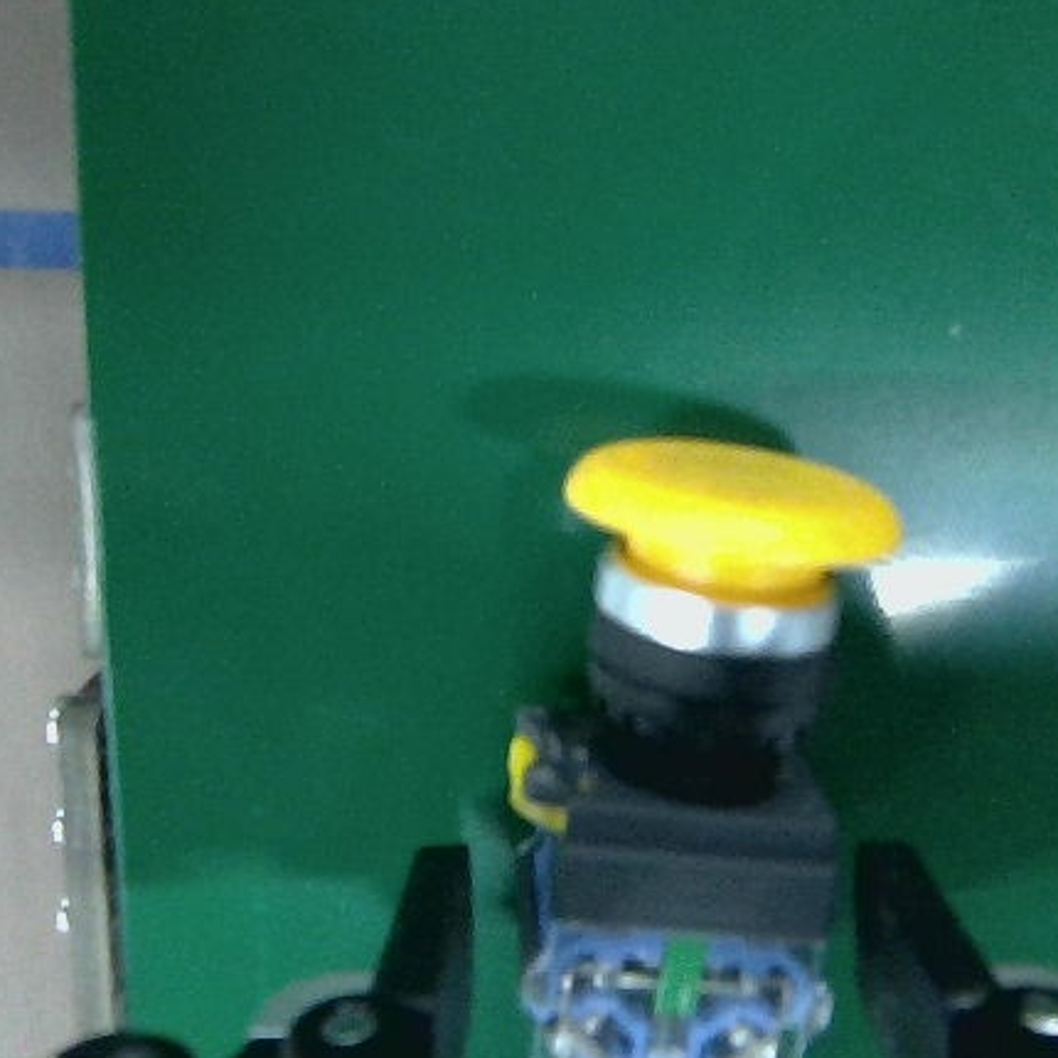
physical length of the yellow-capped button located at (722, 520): 4 cm
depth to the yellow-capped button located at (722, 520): 13 cm
